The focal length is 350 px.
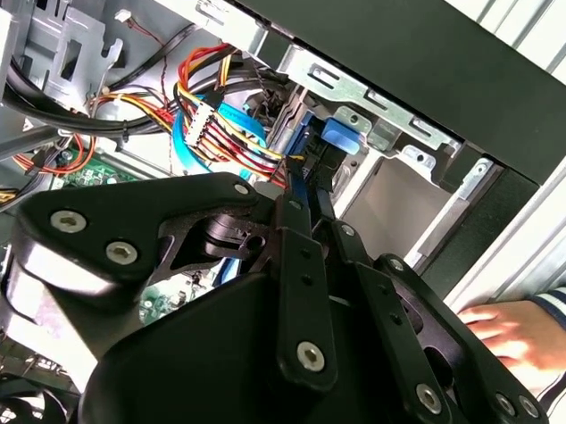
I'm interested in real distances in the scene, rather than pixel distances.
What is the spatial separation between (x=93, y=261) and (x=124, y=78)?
0.272 meters

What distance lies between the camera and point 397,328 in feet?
0.270

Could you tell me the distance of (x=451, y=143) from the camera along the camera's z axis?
149 mm

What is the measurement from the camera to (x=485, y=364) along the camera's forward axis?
90mm

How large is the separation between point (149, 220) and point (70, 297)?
2.2 cm

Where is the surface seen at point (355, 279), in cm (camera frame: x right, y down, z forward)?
(2.0, 1.9, 9.8)

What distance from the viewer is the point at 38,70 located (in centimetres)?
27.8

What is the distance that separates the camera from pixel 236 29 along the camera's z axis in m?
0.130

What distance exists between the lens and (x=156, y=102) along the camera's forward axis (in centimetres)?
28.5

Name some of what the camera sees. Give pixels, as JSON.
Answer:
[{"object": "coloured cables", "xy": [229, 139]}]

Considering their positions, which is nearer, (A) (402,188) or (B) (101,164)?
(A) (402,188)

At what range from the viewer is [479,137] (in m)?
0.143

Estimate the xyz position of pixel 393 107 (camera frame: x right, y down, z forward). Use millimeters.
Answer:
(45, -42, 142)

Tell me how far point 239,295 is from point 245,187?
0.140 ft

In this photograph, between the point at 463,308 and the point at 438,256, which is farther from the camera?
the point at 463,308

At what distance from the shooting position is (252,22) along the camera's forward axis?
13.0cm

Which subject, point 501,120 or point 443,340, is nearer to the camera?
point 443,340

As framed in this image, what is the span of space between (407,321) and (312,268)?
0.027m
